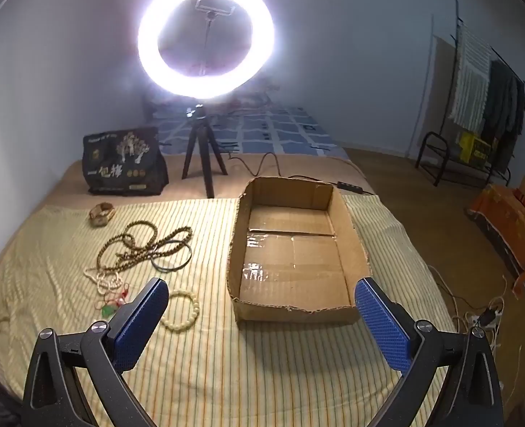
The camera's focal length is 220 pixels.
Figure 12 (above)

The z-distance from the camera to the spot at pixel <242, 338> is 234 millimetres.
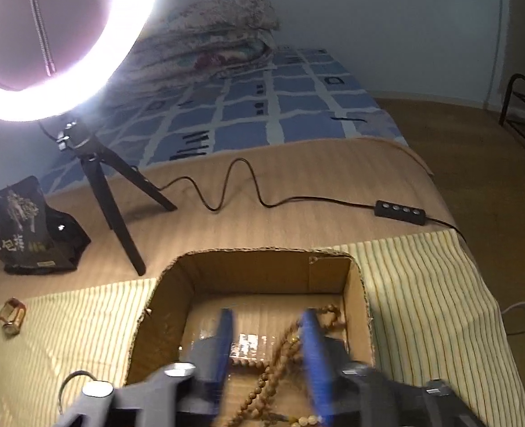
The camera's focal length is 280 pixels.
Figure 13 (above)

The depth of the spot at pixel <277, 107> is 648 millimetres.
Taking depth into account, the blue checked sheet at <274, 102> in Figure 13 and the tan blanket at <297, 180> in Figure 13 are 364 millimetres apart.
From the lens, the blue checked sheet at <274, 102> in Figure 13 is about 674 millimetres away.
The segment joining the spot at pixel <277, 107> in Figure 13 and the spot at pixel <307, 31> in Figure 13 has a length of 874 millimetres.
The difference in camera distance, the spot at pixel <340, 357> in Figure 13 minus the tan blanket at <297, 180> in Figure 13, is -322 millimetres.
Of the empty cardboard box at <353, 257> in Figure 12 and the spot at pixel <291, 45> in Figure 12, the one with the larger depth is the spot at pixel <291, 45> in Figure 12.
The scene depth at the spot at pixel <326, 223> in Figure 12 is 401 millimetres.
